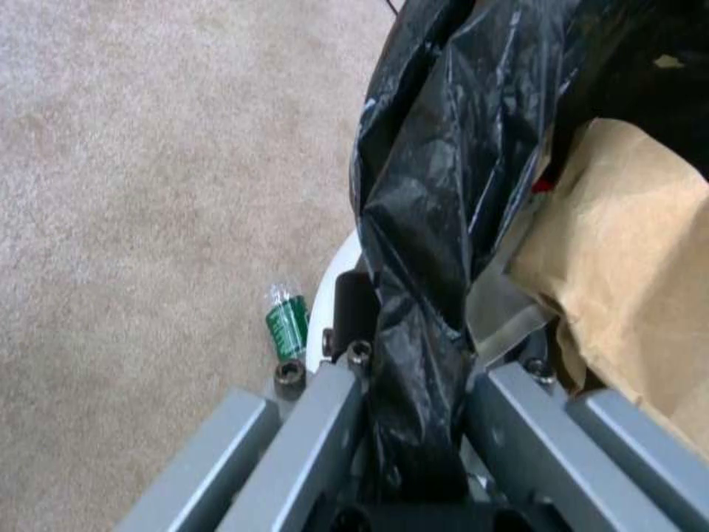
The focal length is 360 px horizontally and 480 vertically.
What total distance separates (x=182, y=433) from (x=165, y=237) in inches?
8.44

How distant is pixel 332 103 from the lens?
2.460ft

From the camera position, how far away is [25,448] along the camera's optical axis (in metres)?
0.383

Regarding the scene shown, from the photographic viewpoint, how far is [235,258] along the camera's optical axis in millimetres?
548

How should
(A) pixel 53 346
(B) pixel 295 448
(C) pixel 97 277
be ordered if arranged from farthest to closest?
1. (C) pixel 97 277
2. (A) pixel 53 346
3. (B) pixel 295 448

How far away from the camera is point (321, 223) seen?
62.5cm

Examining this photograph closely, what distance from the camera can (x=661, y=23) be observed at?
0.449 ft

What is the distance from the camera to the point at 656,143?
14.0cm

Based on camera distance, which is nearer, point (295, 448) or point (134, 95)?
point (295, 448)

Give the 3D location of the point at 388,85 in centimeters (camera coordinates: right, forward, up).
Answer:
(1.1, 11.1, 4.2)

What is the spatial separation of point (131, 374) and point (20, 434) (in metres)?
0.108

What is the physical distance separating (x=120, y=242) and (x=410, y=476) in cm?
53.6

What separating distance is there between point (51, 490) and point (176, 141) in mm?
394

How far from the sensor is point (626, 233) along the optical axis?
132 mm

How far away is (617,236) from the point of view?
13.2 centimetres

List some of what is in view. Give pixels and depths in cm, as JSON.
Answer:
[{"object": "small green bottle", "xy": [286, 325], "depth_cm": 46.7}, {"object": "bag", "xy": [443, 185], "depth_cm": 9.2}]

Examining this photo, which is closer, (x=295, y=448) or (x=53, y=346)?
(x=295, y=448)

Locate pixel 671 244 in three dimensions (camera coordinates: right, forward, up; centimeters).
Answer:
(11.4, 12.9, 0.6)
